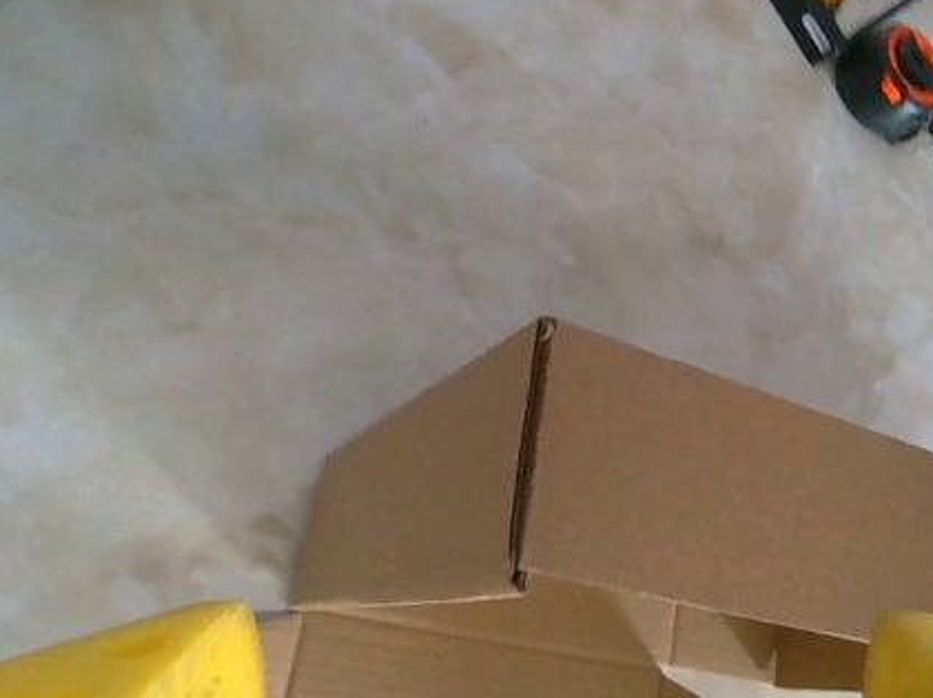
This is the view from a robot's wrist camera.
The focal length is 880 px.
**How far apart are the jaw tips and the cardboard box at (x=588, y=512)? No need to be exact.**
0.07 metres

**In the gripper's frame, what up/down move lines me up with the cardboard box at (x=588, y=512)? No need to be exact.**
down by 0.03 metres

